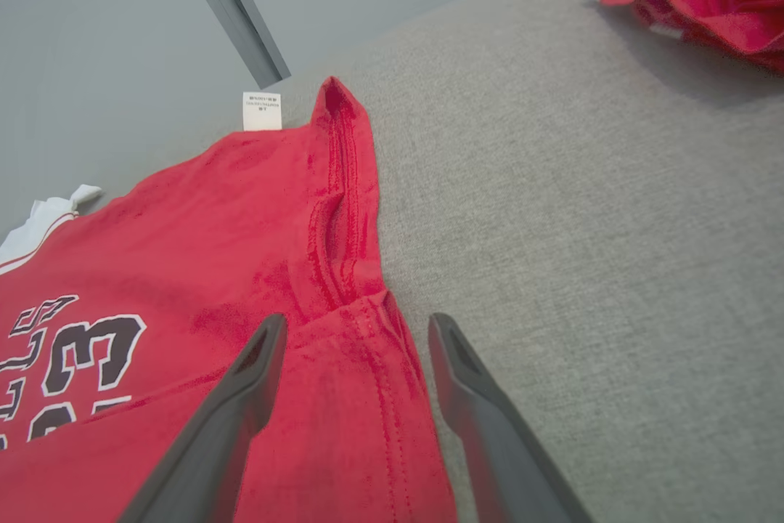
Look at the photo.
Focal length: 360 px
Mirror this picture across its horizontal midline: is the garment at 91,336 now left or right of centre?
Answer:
left
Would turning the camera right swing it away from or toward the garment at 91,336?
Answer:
away from
